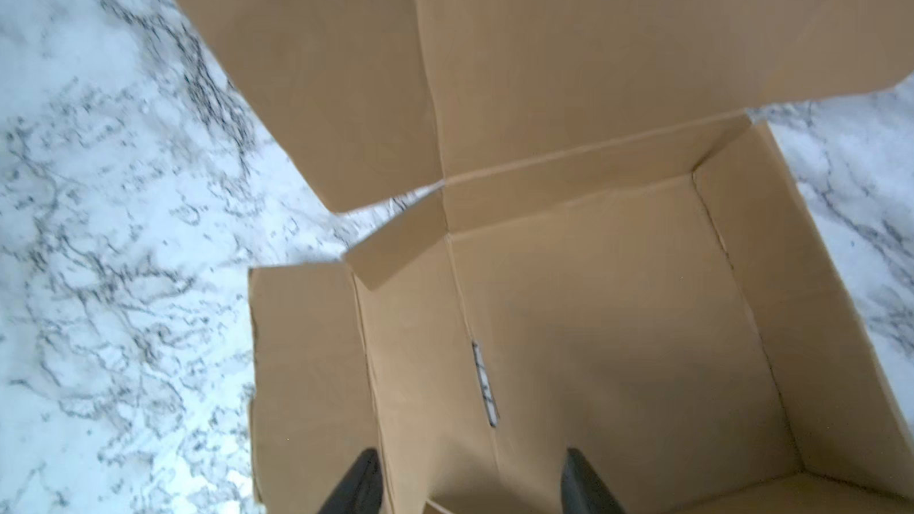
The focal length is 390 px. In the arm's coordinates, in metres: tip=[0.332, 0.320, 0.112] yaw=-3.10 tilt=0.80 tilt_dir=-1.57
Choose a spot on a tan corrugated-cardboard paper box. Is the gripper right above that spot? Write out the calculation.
Tan corrugated-cardboard paper box: at (538, 65)
Where the gripper would land: (470, 438)
Offset right in the picture ≈ 0.015 m
Offset up in the picture ≈ 0.103 m
Picture right, in the arm's axes = (cos(yaw), sin(yaw)) = (cos(-3.10), sin(-3.10)) = (-0.999, -0.042)
Picture up, in the arm's axes = (-sin(yaw), cos(yaw)) = (0.042, -0.999)
Move = offset right × picture right + offset up × picture up = 0.015 × (-0.999, -0.042) + 0.103 × (0.042, -0.999) = (-0.011, -0.104) m
Target = tip + move = (0.332, 0.320) + (-0.011, -0.104) = (0.321, 0.216) m
Distance to move = √((-0.011)² + (-0.104)²) = 0.105 m
Lined up (within 0.02 m)? 0.105 ≥ 0.02, so no
